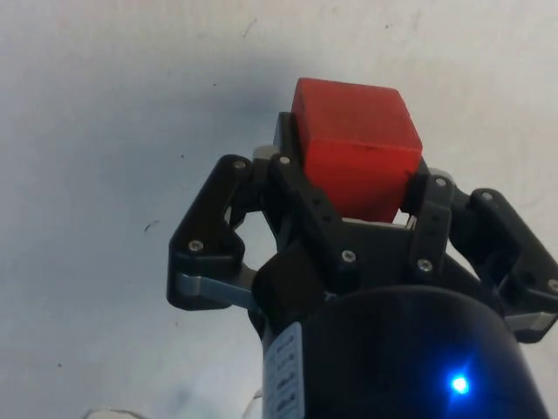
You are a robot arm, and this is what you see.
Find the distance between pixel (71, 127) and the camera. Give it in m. About 0.350 m.
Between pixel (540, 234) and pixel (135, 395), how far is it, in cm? About 43.4 cm.
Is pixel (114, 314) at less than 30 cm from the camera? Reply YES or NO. NO.
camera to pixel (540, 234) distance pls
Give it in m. About 0.453 m.
